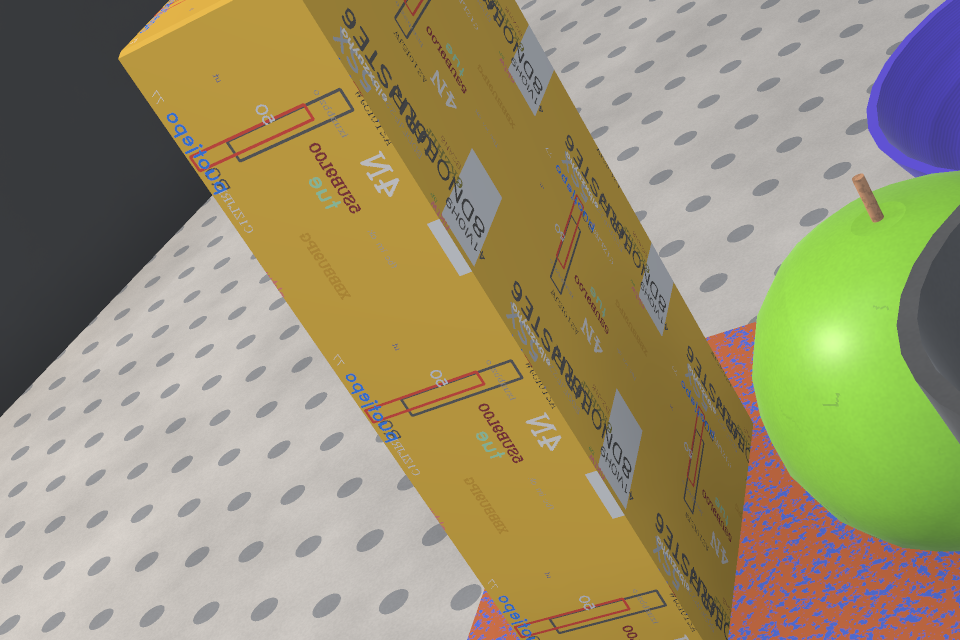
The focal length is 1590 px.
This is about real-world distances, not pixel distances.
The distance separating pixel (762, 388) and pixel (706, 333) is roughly 145 millimeters.
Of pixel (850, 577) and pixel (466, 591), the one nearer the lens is pixel (850, 577).
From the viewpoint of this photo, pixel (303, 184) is 297 millimeters away.
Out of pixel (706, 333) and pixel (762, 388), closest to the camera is pixel (762, 388).
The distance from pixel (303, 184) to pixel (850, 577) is 150 millimeters.
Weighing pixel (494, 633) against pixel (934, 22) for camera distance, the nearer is pixel (494, 633).
